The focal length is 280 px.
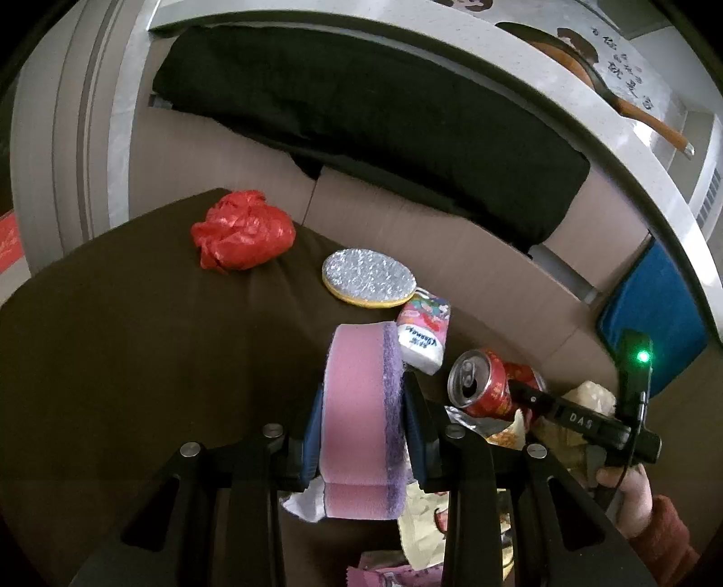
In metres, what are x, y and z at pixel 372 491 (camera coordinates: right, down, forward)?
(0.004, 0.071, 0.088)

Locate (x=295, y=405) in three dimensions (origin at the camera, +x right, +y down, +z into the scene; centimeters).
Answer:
(-2.4, 3.8, 9.7)

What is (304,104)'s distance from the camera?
261mm

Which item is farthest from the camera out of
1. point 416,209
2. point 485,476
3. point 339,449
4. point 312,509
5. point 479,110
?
point 416,209

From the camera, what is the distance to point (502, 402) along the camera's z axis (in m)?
0.196

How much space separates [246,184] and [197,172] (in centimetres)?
12.2

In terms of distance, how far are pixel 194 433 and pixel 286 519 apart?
0.245 ft

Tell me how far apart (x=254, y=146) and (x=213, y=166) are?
0.094 metres

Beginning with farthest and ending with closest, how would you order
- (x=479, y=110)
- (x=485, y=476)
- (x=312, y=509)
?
(x=479, y=110), (x=312, y=509), (x=485, y=476)

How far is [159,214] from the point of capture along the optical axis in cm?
26.4

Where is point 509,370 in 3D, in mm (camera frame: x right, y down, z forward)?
(150, 67, 250)

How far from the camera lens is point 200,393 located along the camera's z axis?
154 millimetres

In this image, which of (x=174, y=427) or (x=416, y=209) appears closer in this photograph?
(x=174, y=427)

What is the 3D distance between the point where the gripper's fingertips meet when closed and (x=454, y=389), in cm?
13.6

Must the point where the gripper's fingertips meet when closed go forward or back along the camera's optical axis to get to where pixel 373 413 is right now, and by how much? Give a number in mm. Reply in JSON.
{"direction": "back", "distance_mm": 32}

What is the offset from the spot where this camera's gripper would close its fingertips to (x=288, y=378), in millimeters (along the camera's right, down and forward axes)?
(-53, 20, 63)

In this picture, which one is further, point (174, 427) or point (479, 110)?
point (479, 110)

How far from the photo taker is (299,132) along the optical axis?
11.16 inches

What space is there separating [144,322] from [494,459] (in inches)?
9.14

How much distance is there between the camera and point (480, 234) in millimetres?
318

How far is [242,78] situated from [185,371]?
14.06 inches

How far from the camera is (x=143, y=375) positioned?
14.0 centimetres

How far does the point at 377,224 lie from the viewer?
353 mm

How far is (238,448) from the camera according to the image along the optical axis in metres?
0.070

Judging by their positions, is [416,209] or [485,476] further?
[416,209]

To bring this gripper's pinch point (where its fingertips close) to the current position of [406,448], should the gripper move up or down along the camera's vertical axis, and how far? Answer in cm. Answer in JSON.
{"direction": "down", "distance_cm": 2.0}

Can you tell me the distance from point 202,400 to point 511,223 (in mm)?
348
